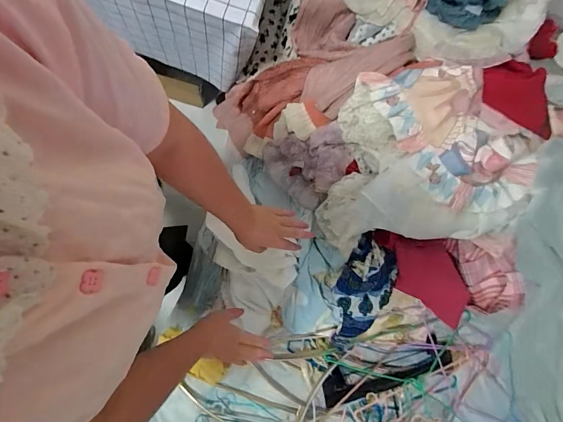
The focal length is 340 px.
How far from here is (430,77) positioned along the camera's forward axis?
2.239ft

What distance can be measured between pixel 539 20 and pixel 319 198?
0.568 meters

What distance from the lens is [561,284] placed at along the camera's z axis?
0.972 meters

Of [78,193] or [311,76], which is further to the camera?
[311,76]

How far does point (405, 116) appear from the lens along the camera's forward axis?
0.673m

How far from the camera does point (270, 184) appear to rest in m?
0.840

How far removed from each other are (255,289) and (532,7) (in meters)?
0.806

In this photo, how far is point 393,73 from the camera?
71.9 centimetres

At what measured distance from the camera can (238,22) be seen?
651 millimetres

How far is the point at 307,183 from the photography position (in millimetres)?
774

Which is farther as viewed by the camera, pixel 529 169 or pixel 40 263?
pixel 529 169

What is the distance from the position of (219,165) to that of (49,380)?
0.288m

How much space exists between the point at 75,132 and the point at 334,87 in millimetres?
598

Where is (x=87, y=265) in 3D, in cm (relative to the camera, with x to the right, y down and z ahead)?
(-13.4, 3.7, 22.5)

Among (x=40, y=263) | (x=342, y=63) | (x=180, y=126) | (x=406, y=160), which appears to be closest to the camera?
(x=40, y=263)

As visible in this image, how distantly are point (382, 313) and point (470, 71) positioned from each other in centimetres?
53.9

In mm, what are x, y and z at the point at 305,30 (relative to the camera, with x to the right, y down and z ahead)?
(56, -438, 830)

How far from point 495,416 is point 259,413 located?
0.584m

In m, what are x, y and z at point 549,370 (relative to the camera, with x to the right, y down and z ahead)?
(0.708, 0.425, 0.961)

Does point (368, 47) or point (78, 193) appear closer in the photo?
point (78, 193)

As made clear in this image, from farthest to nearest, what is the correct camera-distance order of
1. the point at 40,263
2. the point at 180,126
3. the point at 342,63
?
the point at 342,63 → the point at 180,126 → the point at 40,263

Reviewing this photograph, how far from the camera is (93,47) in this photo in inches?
8.74

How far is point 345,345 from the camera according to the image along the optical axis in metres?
0.810
